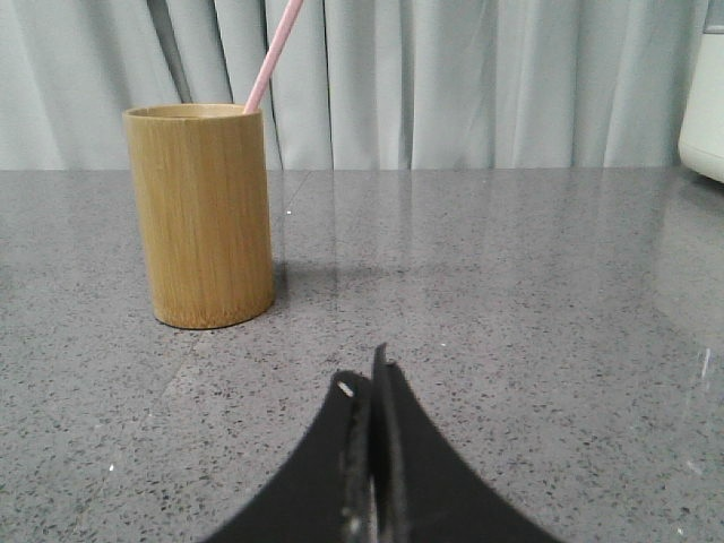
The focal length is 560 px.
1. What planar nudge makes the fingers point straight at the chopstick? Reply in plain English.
Adjust 5.4 centimeters to the left and 6.7 centimeters up.
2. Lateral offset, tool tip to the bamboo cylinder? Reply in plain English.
9.4 centimeters to the left to line up with the bamboo cylinder.
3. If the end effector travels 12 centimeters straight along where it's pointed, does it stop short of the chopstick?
Yep
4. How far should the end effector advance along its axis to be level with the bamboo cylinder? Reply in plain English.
21.4 centimeters forward.
